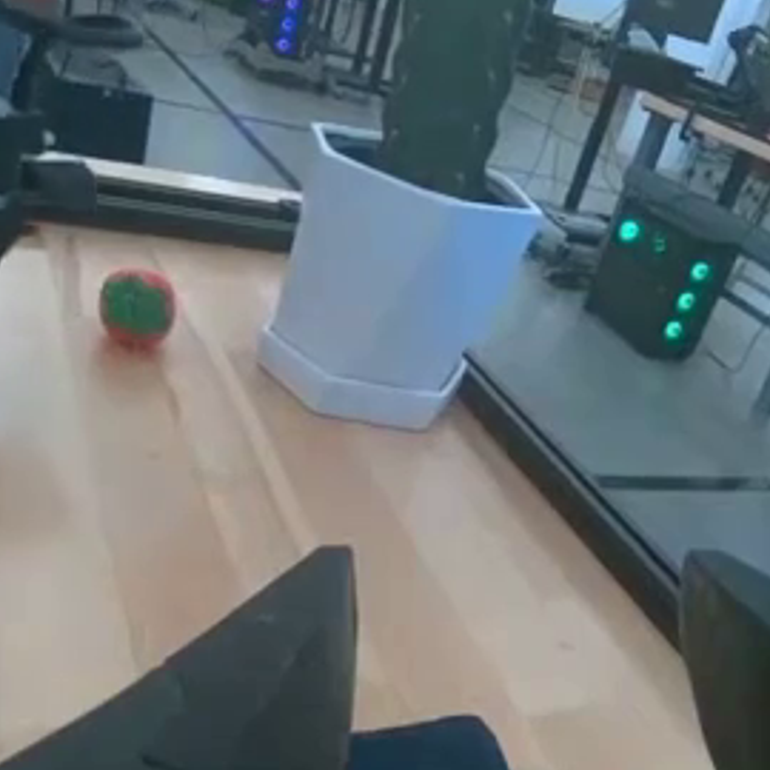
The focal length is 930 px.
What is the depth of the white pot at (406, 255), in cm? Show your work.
True size ≈ 11.9 cm
Opposite edges: (292, 260), (497, 308)
Size in the image = √((497 - 292)² + (308 - 260)²) = 211 px
Depth = focal length × true size / size in the image = 930 × 11.9 / 211 = 52.5 cm
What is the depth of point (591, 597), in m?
0.453
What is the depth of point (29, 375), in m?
0.485
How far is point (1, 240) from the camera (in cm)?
42.5
